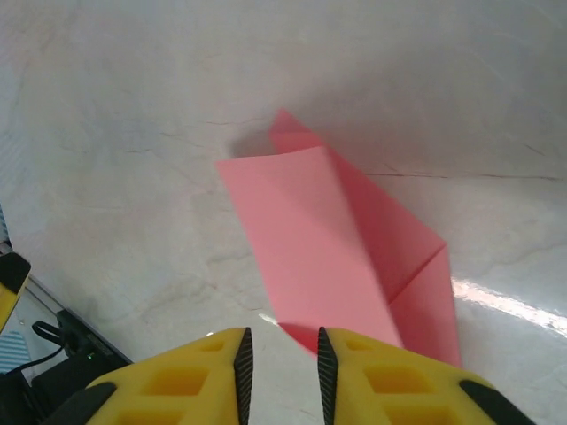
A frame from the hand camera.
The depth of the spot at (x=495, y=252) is 12.8 cm.
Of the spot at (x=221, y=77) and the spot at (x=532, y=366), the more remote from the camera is the spot at (x=221, y=77).
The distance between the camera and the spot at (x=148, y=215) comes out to 26.2 cm.
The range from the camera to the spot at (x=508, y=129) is 11.5 cm.
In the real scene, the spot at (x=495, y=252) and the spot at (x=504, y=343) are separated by 3.8 cm, point to point.
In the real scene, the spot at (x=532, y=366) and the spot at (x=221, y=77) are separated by 18.8 cm, point to point.
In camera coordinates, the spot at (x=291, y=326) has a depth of 20.3 cm.
